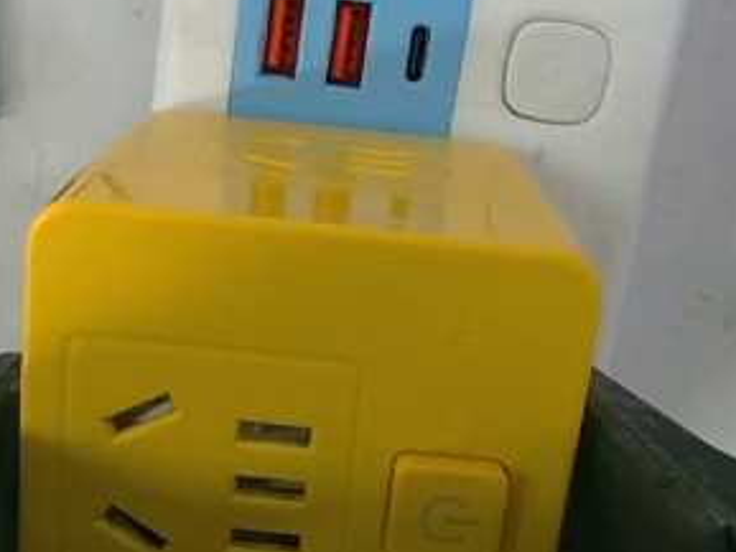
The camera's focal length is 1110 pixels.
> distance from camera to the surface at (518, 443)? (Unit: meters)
0.109 meters
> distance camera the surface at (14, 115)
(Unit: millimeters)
318 millimeters
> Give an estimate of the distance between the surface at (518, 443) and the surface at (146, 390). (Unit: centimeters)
3.7 centimeters
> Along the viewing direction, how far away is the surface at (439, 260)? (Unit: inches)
4.1 inches
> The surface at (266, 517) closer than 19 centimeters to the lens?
yes
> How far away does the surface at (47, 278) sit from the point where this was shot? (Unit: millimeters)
106 millimeters
